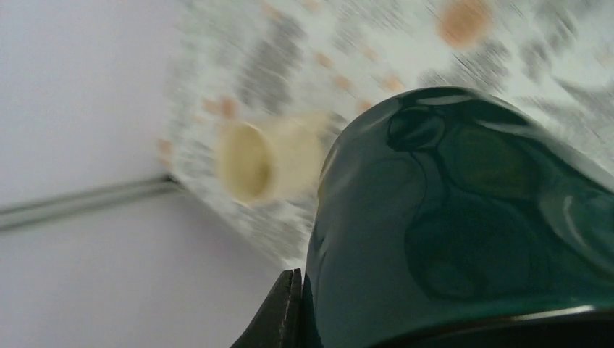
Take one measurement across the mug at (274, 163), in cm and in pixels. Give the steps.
Actual span ~ 8.6 cm
Edges: (269, 117), (279, 199)
Span in pixels = sqrt((279 - 269)**2 + (199 - 117)**2) = 83 px
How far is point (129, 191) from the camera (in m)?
0.538
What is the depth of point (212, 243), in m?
0.517
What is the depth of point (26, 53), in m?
0.352
